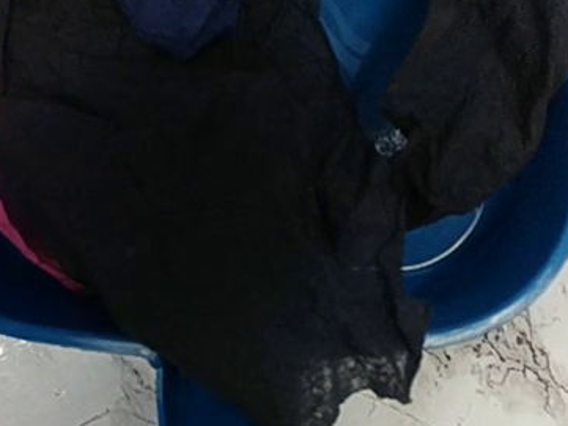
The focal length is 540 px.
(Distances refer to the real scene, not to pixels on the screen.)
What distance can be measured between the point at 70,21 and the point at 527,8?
0.227ft

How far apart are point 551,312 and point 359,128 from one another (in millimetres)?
138

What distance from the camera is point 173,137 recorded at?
0.07m

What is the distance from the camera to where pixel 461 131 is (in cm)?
7.6

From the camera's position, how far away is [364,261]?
2.69 inches

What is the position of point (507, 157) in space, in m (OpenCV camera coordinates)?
(0.034, -0.008, 0.077)

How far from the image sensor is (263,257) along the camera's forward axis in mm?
67

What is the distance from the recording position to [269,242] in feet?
0.22

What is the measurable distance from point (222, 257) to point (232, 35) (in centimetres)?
3.1

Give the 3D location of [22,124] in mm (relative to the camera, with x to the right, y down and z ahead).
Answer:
(-35, -12, 67)

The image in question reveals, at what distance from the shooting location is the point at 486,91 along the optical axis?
0.247 ft

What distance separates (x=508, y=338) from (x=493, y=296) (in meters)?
0.11

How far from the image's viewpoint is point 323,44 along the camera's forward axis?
0.07m

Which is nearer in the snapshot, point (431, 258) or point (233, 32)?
point (233, 32)

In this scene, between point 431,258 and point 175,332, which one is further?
point 431,258

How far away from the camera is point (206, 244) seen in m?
0.07

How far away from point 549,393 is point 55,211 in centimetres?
17.9

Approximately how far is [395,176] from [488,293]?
2.4 cm

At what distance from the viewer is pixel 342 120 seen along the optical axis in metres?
0.07

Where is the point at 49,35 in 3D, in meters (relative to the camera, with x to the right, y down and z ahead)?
(-0.035, -0.027, 0.074)
